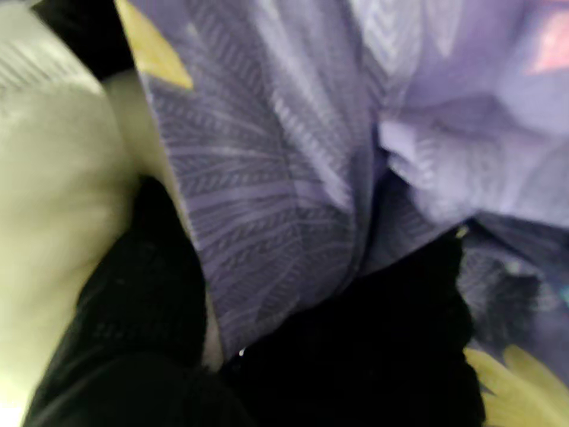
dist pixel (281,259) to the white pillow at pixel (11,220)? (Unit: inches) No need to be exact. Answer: 2 inches.
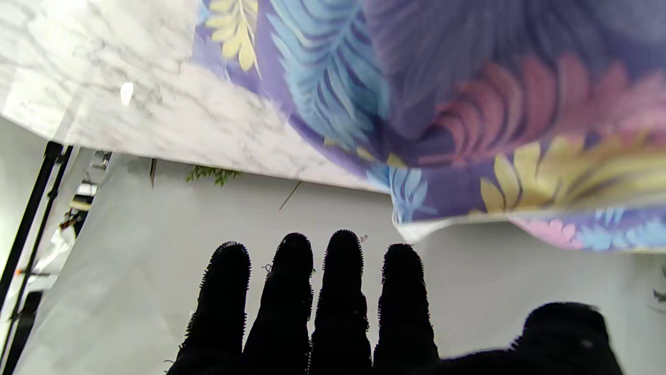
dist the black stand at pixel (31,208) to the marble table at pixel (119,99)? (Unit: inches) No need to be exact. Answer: 18 inches.
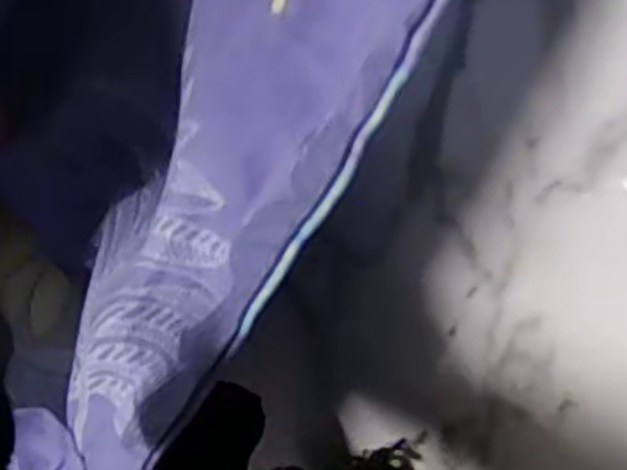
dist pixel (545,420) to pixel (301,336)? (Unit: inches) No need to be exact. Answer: 2 inches.
